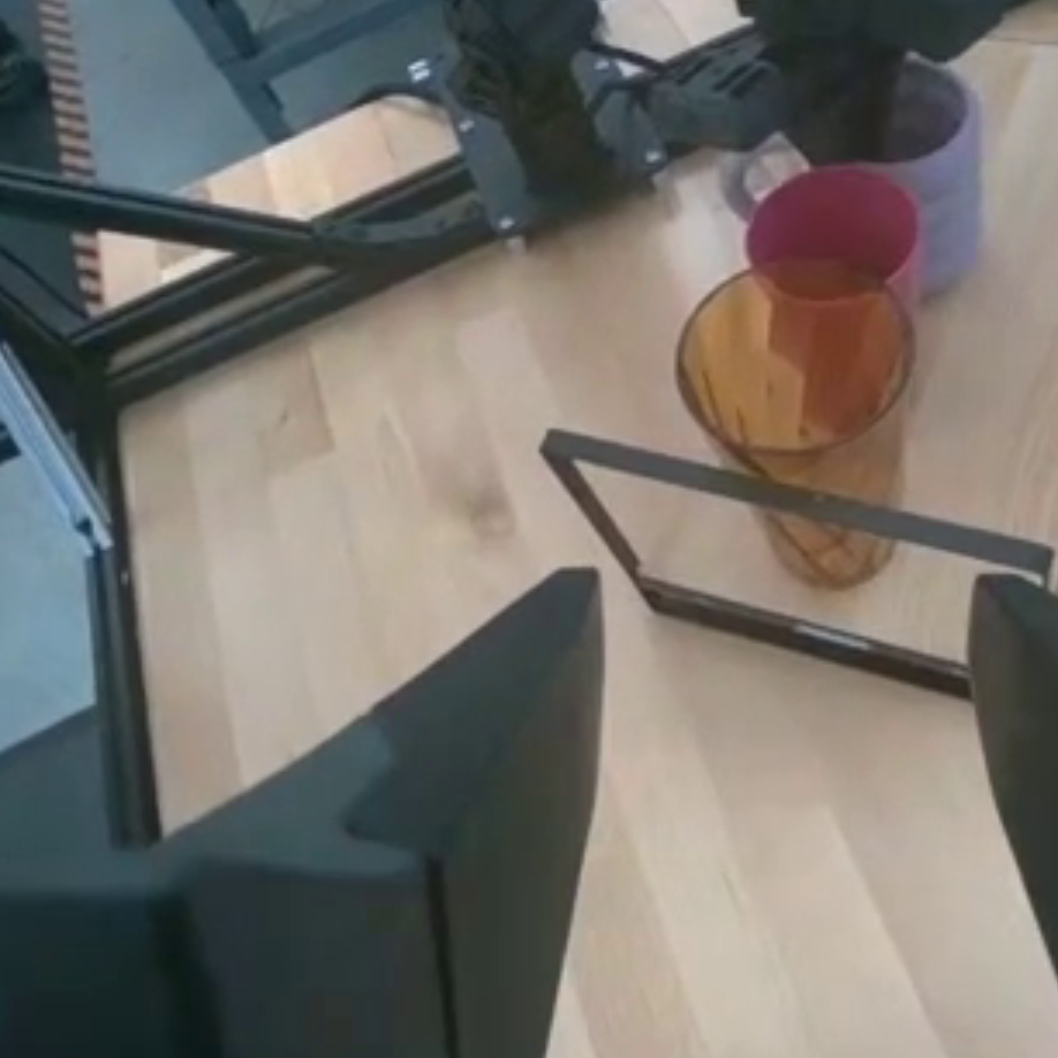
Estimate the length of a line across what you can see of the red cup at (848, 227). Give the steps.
True span ≈ 7.4 cm
Opposite edges: (758, 204), (918, 246)
Span in the image = √((918 − 758)² + (246 − 204)²) = 165 px
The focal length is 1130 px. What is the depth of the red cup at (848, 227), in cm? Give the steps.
Distance = focal length × true span ÷ span in the image = 1130 × 7.4 ÷ 165 = 50.7 cm
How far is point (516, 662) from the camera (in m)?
0.08
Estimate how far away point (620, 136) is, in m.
0.76
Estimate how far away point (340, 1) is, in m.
2.04
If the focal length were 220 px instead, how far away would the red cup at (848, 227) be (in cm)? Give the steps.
Distance = focal length × true span ÷ span in the image = 220 × 7.4 ÷ 165 = 9.9 cm
